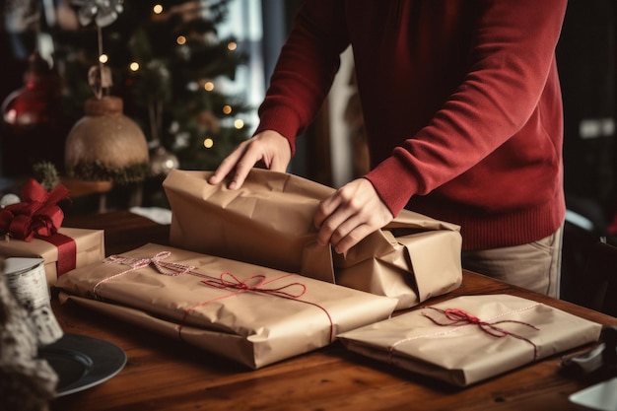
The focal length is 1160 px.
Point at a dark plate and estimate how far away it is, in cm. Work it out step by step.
Position in the image: (82, 362)
Edges: (38, 357), (125, 360)
Apparent size = √((125 − 38)² + (360 − 357)²) = 87 px
Real size ≈ 9.4 cm
Depth = focal length × real size ÷ apparent size = 1160 × 9.4 ÷ 87 = 125.3 cm
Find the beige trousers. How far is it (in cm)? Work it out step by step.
Position in the image: (522, 264)
Edges: (462, 262), (560, 265)
Apparent size = √((560 − 462)² + (265 − 262)²) = 98 px
Real size ≈ 15.1 cm
Depth = focal length × real size ÷ apparent size = 1160 × 15.1 ÷ 98 = 178.7 cm
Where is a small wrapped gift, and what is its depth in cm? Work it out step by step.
Position in the image: (222, 303)
Edges: (59, 279), (384, 317)
Apparent size = √((384 − 59)² + (317 − 279)²) = 327 px
Real size ≈ 38.7 cm
Depth = focal length × real size ÷ apparent size = 1160 × 38.7 ÷ 327 = 137.3 cm
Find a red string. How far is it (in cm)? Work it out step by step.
Position in the image: (215, 283)
Edges: (104, 261), (329, 314)
Apparent size = √((329 − 104)² + (314 − 261)²) = 231 px
Real size ≈ 28.5 cm
Depth = focal length × real size ÷ apparent size = 1160 × 28.5 ÷ 231 = 143.1 cm
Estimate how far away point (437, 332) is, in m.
1.304
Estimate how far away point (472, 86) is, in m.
1.568
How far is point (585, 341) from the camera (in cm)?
131.1
